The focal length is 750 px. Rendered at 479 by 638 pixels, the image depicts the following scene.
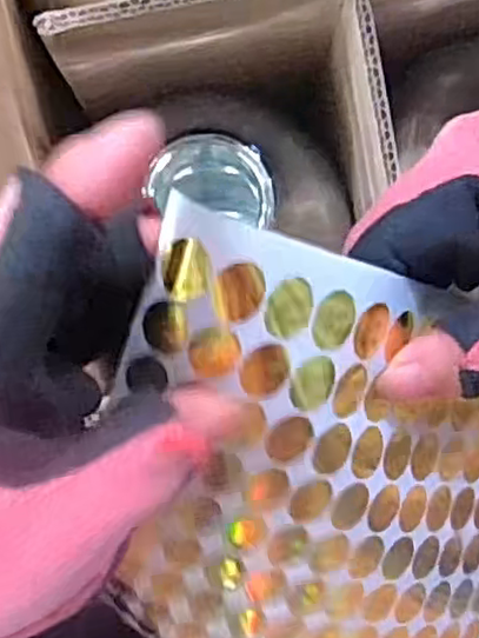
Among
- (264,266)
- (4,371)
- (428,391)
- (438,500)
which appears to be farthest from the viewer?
(438,500)

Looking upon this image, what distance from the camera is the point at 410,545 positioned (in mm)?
217

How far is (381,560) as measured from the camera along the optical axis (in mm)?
212

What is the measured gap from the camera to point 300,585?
207 millimetres

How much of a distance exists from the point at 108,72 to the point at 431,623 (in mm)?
259

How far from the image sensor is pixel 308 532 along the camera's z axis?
0.199m

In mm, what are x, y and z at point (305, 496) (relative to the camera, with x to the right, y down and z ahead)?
(18, 47, 195)

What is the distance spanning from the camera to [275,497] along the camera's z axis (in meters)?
0.194

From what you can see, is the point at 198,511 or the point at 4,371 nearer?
the point at 4,371

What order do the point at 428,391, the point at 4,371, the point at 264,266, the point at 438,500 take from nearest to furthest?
the point at 4,371, the point at 264,266, the point at 428,391, the point at 438,500

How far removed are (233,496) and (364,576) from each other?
0.051 metres

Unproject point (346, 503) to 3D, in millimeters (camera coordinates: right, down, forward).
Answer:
(29, 50, 200)

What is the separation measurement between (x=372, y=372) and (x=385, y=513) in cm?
4.5

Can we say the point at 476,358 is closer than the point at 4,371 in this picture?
No

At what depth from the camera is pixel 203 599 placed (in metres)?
0.213

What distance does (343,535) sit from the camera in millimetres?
203

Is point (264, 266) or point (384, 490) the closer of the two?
point (264, 266)

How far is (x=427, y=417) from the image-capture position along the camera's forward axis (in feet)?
0.702

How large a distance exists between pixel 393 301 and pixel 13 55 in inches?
8.46

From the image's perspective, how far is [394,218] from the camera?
0.185 meters

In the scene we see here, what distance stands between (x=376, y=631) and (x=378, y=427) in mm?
72

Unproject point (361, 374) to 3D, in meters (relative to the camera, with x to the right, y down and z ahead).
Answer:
(0.032, 0.014, 0.192)
